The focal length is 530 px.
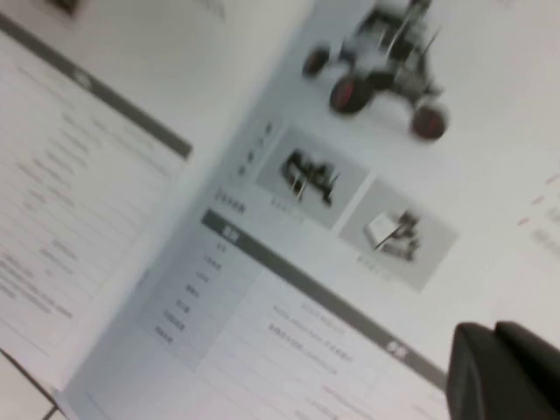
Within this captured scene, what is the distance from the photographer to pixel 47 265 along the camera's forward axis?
0.874 ft

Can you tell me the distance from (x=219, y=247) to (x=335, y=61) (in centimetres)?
10.0

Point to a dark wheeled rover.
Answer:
(385, 57)

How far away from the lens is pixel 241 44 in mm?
262

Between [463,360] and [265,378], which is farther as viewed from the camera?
[265,378]

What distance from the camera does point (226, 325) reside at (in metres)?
0.238

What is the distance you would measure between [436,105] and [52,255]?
196 mm

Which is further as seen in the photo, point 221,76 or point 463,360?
point 221,76

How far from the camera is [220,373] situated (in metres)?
0.236

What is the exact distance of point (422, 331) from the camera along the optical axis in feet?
0.756

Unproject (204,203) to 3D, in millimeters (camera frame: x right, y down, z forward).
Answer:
(-35, -9, 251)

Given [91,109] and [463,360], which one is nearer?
[463,360]

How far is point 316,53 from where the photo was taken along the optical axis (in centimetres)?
24.6

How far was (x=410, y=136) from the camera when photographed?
0.755 feet

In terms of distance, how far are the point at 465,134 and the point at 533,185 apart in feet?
0.119

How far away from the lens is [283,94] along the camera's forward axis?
24.8 centimetres

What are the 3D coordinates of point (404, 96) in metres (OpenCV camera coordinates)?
(0.055, -0.054, 0.232)

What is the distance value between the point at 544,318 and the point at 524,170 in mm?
65
